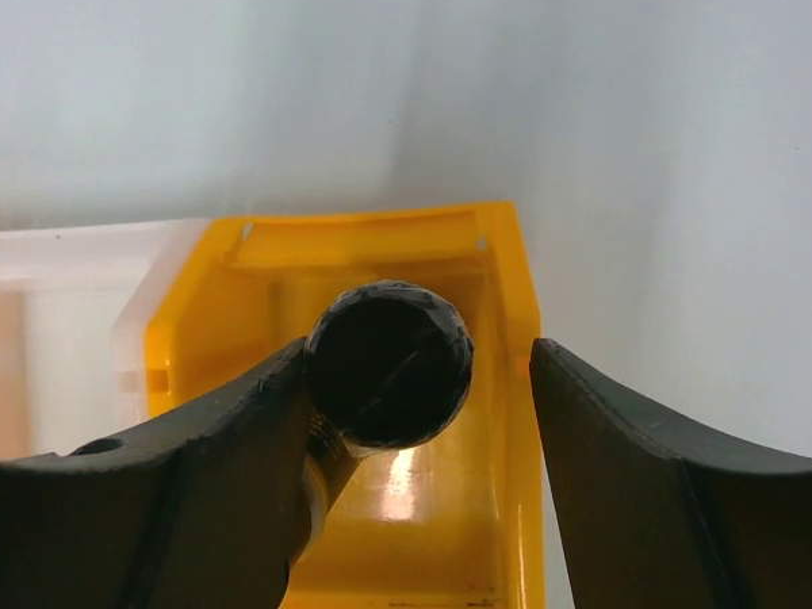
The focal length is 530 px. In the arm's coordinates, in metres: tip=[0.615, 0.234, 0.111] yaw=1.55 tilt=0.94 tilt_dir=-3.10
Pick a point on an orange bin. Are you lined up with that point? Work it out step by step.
Orange bin: pixel (435, 527)
Where the gripper would land if lowered straight down: (422, 347)
Error right in the image ~ -0.004 m
Error up in the image ~ -0.086 m
Image right, in the arm's axes = (cos(yaw), sin(yaw)) = (cos(1.55), sin(1.55)) = (0.021, 1.000)
Image up, in the arm's axes = (-sin(yaw), cos(yaw)) = (-1.000, 0.021)
Move = error right * image right + error up * image up = -0.004 * (0.021, 1.000) + (-0.086) * (-1.000, 0.021) = (0.086, -0.006) m
New position = tip + move = (0.615, 0.234) + (0.086, -0.006) = (0.701, 0.228) m
Length of the move = sqrt(0.086**2 + (-0.006)**2) = 0.086 m
Lined up (within 0.02 m)? 0.086 >= 0.02, so no
